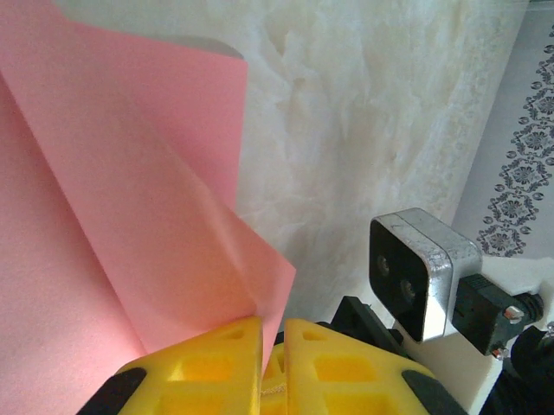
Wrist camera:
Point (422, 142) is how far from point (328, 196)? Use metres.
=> About 0.157 meters.
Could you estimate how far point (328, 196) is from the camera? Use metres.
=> About 0.183 meters.
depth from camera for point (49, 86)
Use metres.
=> About 0.061 meters.
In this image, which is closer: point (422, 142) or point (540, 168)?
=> Point (422, 142).
